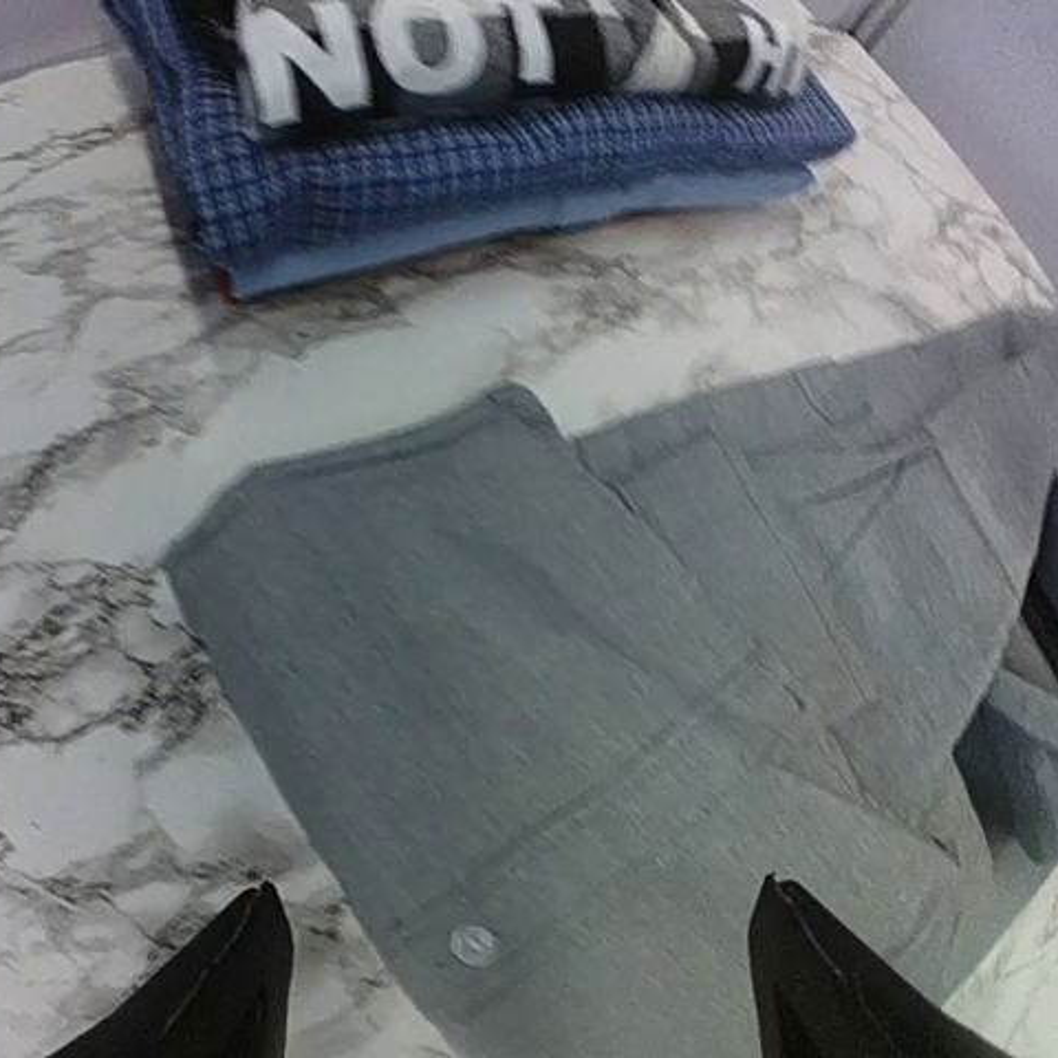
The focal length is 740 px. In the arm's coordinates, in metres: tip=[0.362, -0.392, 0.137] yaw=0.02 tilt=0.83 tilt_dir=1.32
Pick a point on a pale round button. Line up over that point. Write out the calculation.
Pale round button: pixel (472, 942)
Going straight down, the gripper lands at: (413, 869)
Gap right in the picture ≈ 0.017 m
Gap up in the picture ≈ -0.022 m
Picture right, in the arm's axes = (cos(yaw), sin(yaw)) = (cos(0.02), sin(0.02)) = (1.000, 0.020)
Picture up, in the arm's axes = (-sin(yaw), cos(yaw)) = (-0.020, 1.000)
Move = gap right · picture right + gap up · picture up = 0.017 · (1.000, 0.020) + (-0.022) · (-0.020, 1.000) = (0.017, -0.022) m
Goal = tip + move = (0.362, -0.392) + (0.017, -0.022) = (0.379, -0.414) m
Length of the move = √(0.017² + (-0.022)²) = 0.028 m
Lined up before the move (within 0.02 m)? 0.028 ≥ 0.02, so no
